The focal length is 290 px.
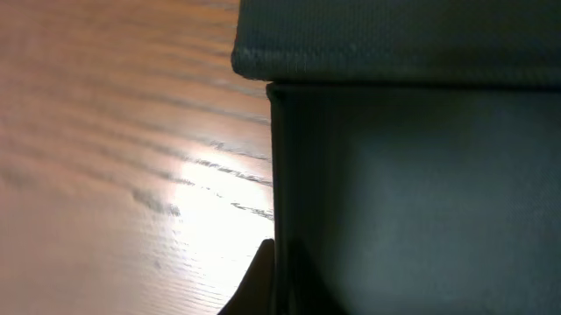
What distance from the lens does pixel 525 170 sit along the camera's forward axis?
0.127m

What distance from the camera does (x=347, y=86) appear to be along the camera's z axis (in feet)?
0.414

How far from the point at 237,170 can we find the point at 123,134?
0.063 m

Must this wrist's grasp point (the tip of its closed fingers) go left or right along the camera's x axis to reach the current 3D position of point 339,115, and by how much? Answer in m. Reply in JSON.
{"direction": "right", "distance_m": 0.028}

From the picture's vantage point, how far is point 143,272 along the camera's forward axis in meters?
0.175

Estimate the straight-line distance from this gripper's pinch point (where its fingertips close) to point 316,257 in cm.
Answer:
6.3

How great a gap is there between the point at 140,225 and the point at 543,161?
0.204 meters

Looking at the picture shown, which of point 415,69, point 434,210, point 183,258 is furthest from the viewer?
point 183,258

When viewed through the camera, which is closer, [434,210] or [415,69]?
[415,69]

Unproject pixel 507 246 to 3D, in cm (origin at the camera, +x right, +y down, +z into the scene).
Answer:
(11.2, 4.4, 13.7)

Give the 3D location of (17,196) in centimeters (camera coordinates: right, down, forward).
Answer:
(-15.6, 2.4, 17.0)

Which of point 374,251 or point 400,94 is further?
point 374,251

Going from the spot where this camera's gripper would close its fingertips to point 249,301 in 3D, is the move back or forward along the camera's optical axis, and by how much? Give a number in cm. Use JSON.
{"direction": "back", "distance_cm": 3.5}

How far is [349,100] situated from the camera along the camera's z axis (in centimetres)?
12.8

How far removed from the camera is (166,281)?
0.174m

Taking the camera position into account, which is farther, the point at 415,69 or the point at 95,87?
the point at 95,87

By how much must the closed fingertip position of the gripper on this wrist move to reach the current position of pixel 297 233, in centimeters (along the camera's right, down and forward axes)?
(1.0, 0.5, 5.3)

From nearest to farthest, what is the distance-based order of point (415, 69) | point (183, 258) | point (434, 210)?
point (415, 69) < point (434, 210) < point (183, 258)

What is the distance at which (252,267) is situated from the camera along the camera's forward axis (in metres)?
0.075

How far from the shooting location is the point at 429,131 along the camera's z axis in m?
0.128

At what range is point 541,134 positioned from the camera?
122 millimetres

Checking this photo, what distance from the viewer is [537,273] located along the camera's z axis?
13.9 cm

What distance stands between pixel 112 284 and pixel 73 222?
0.155 feet

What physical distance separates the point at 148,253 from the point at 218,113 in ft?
0.323

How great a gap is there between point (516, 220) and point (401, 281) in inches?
2.43

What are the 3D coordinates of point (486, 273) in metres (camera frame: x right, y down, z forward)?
(0.106, 0.059, 0.142)

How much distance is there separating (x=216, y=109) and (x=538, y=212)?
158mm
